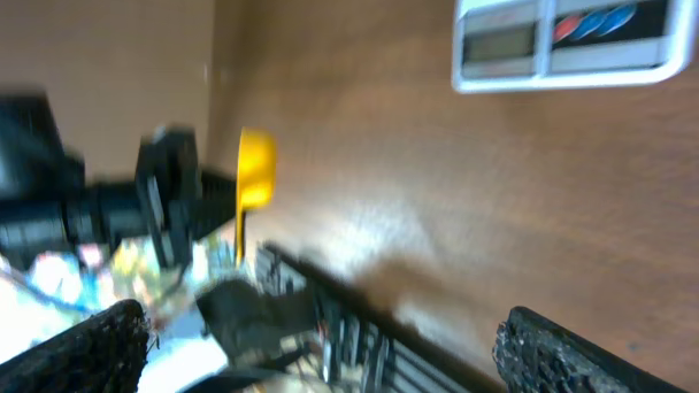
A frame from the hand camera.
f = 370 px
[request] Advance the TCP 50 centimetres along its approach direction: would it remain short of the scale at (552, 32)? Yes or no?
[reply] No.
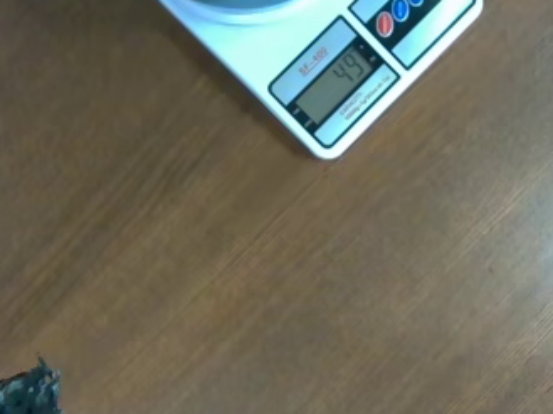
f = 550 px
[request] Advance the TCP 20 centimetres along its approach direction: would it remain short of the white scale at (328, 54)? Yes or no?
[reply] Yes.
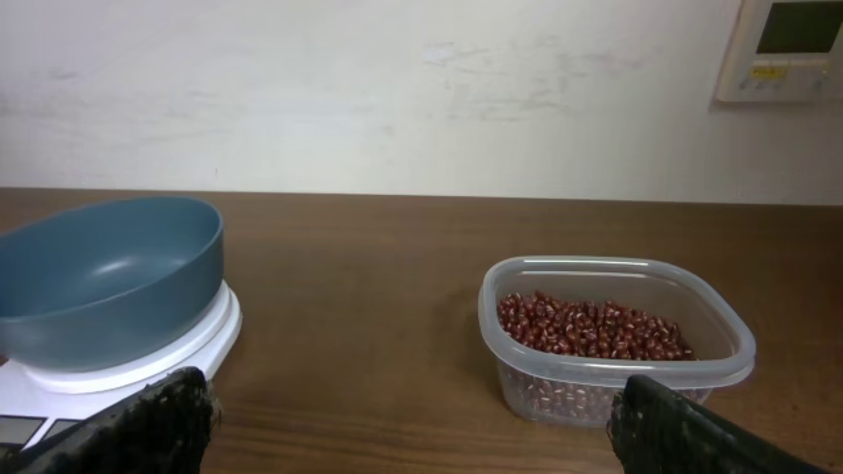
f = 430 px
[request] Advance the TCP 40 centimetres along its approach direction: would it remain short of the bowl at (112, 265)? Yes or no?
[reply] No.
